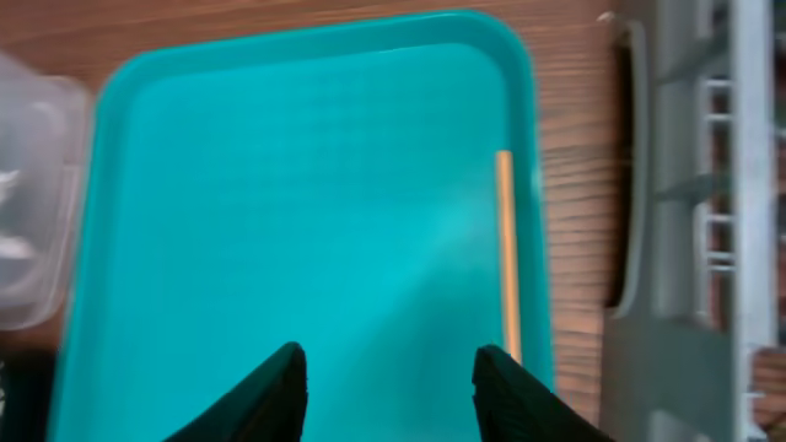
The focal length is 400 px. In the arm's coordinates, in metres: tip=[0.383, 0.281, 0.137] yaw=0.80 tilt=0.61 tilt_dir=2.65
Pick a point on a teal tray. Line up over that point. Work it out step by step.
Teal tray: pixel (290, 213)
Going straight down, the gripper lands at: (435, 317)
Offset right in the image ≈ -0.093 m
Offset up in the image ≈ 0.063 m
Image right, in the arm's axes = (cos(yaw), sin(yaw)) = (cos(0.80), sin(0.80)) = (0.697, 0.717)
Image up, in the arm's axes = (-sin(yaw), cos(yaw)) = (-0.717, 0.697)
Move = offset right × image right + offset up × image up = -0.093 × (0.697, 0.717) + 0.063 × (-0.717, 0.697) = (-0.110, -0.023) m
New position = tip + move = (0.383, 0.281) + (-0.110, -0.023) = (0.273, 0.258) m
Length of the move = √((-0.110)² + (-0.023)²) = 0.112 m
Lined up to begin with (within 0.02 m)? 0.112 ≥ 0.02, so no
